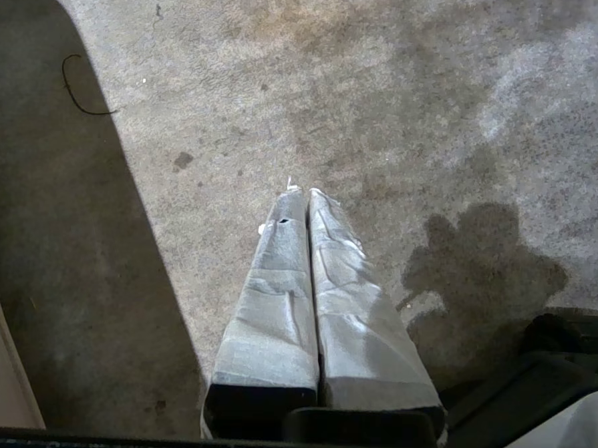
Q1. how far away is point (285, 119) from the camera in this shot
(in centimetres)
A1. 55.5 cm

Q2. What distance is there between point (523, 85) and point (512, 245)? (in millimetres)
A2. 202 mm

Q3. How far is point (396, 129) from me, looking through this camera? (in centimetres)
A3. 55.9 cm

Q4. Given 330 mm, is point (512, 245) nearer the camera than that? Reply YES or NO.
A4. NO

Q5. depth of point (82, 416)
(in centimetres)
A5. 56.3 cm

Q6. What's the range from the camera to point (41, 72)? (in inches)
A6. 21.3 in

